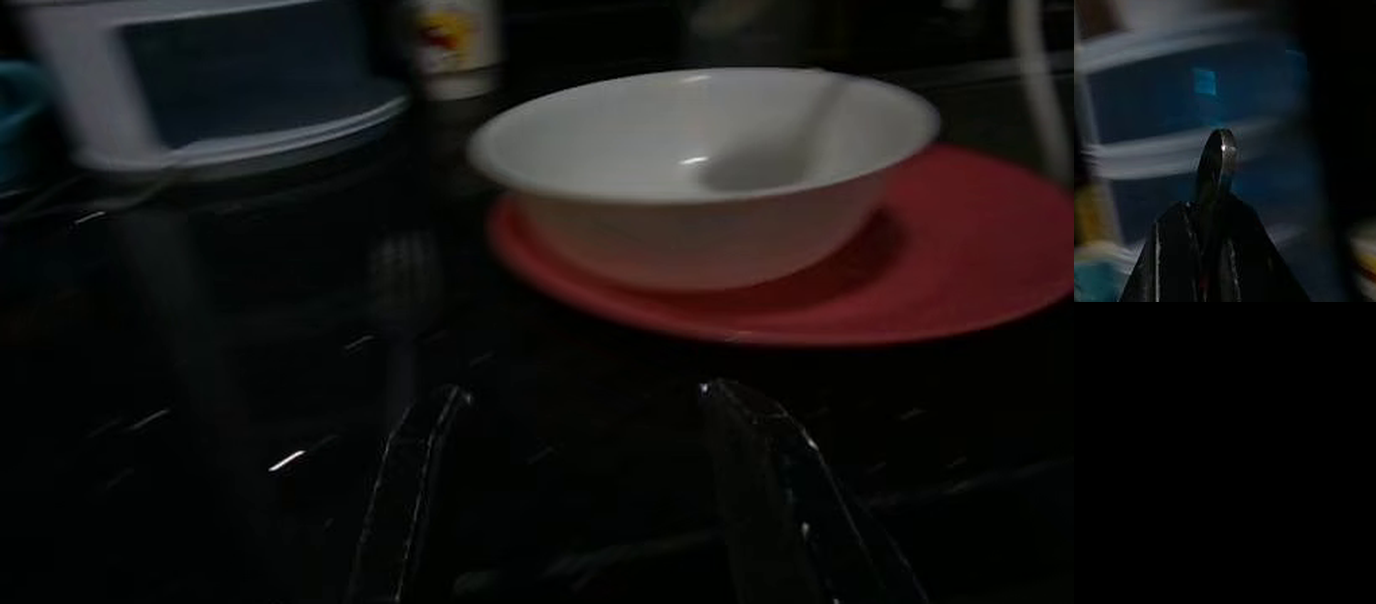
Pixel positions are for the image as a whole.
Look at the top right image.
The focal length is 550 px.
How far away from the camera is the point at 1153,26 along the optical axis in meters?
0.51

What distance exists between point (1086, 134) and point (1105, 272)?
0.21 m

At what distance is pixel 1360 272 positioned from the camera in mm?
558

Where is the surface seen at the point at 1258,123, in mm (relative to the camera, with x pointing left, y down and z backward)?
(-29, -26, -504)

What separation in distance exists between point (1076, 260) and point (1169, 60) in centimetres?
34.7

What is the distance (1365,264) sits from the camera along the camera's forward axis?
55.2 centimetres

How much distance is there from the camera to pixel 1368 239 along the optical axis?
56.9 cm

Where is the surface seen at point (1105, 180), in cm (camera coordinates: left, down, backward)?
(12.0, 2.8, -54.1)

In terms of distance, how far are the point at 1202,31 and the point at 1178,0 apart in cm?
4.2

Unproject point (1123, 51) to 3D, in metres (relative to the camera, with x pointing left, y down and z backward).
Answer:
(0.094, -0.092, -0.491)

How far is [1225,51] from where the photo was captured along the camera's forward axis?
0.49m

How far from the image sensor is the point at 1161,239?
0.280 feet

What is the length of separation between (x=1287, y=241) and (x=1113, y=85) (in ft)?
0.71

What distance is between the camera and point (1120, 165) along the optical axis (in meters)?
0.53

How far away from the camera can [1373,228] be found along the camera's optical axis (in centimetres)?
59.8

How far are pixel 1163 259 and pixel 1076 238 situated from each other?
733 mm

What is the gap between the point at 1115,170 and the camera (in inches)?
20.84
